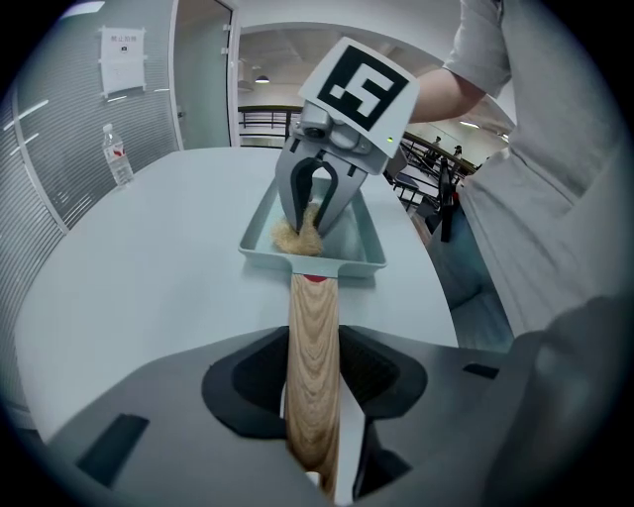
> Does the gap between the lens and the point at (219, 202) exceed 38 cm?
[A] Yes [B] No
[B]
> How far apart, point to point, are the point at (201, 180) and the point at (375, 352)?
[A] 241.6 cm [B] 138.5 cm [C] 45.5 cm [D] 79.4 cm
[C]
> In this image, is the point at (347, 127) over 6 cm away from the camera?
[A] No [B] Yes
[B]
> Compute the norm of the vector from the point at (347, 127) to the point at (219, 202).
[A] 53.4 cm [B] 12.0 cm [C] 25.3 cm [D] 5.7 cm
[C]
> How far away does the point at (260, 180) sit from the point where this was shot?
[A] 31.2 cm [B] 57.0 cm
[A]
